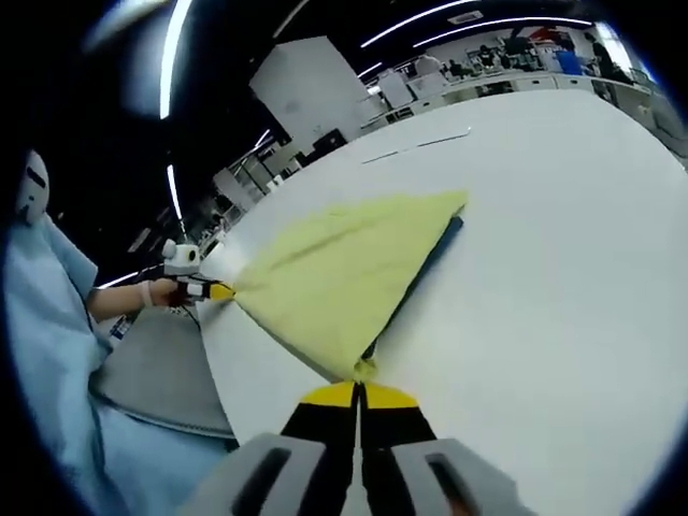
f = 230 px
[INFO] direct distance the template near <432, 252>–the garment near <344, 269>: 8.4 cm
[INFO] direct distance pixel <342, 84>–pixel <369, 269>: 355.1 cm
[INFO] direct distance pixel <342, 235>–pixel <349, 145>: 105.2 cm
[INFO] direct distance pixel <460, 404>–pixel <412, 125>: 89.0 cm
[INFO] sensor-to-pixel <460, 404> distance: 9.2 cm
